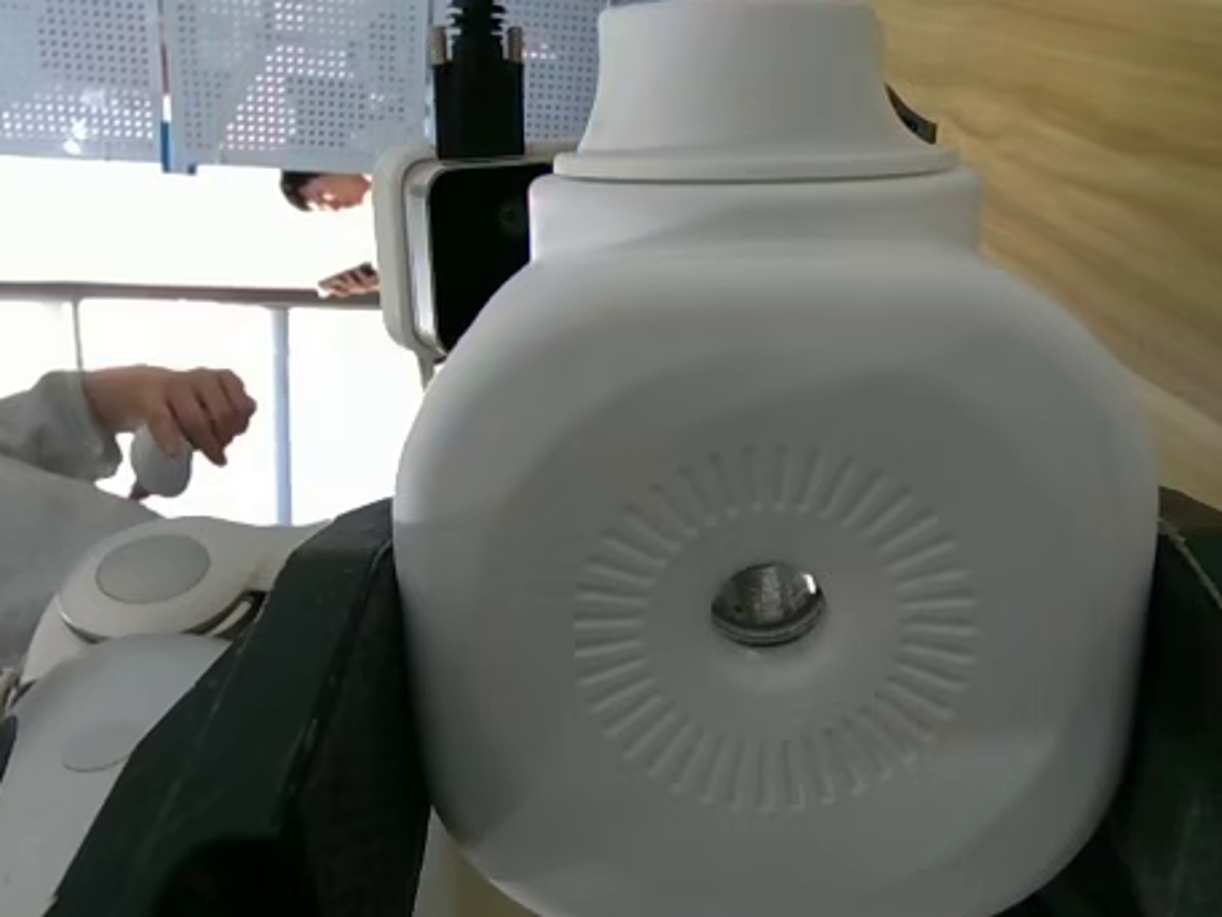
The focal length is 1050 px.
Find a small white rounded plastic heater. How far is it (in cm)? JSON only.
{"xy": [776, 498], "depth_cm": 7.5}
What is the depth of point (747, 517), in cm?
7.5
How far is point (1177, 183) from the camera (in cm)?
38.8
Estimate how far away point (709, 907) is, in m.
0.083
